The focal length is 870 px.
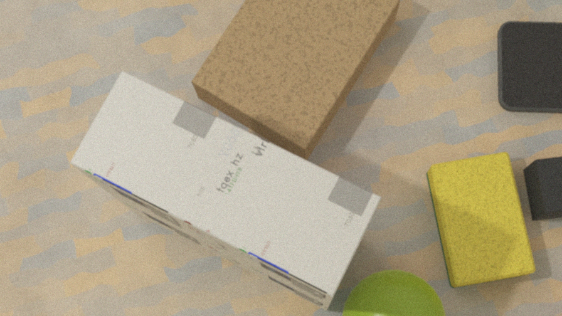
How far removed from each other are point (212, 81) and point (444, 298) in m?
0.240

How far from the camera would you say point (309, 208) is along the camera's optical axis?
1.596 feet

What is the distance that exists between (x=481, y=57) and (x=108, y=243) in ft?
1.085

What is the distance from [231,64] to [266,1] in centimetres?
5.7

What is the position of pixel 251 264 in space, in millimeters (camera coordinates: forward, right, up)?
(562, -19, -69)

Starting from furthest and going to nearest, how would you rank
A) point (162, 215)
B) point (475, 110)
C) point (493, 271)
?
point (475, 110), point (493, 271), point (162, 215)

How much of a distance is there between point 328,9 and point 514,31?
0.505ft

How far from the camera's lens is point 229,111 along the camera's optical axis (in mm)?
676

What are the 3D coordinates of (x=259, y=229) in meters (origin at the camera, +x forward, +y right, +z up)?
(0.485, -0.012, -0.040)

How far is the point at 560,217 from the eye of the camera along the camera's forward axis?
66.5 cm

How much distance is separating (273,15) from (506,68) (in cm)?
19.0

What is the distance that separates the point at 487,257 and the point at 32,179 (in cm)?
35.7

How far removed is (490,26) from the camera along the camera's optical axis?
70.3cm

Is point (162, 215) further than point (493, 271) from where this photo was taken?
No

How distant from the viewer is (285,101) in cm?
64.7

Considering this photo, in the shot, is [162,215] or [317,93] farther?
[317,93]

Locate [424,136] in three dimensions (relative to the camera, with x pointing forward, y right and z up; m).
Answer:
(0.686, 0.113, 0.017)

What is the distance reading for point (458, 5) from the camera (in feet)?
2.324

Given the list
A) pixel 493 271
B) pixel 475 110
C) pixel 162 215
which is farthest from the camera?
pixel 475 110

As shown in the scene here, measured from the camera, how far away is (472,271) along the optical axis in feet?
2.081

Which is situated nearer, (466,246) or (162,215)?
(162,215)

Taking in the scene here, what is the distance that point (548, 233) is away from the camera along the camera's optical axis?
66.7 cm

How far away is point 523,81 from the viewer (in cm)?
68.4
